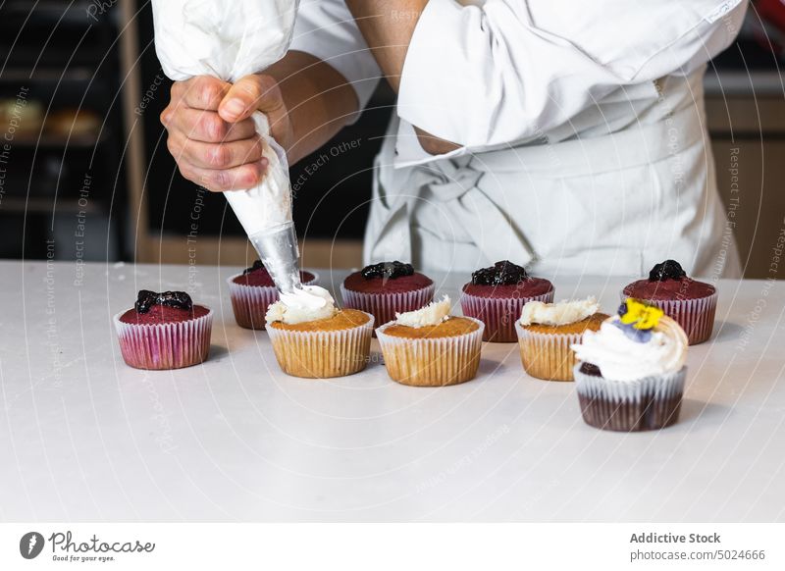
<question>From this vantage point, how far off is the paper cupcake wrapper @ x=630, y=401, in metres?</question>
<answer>Somewhere near 0.974 m.</answer>
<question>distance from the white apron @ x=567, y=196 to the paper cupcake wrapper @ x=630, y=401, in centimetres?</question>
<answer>Around 40.5 cm.</answer>
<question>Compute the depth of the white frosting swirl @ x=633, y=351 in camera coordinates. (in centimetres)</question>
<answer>About 97.2 cm.</answer>
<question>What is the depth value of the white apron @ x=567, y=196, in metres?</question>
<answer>I'd say 1.349 m.</answer>
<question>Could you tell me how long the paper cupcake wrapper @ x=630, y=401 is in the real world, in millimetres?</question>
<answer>Maybe 65 mm.</answer>
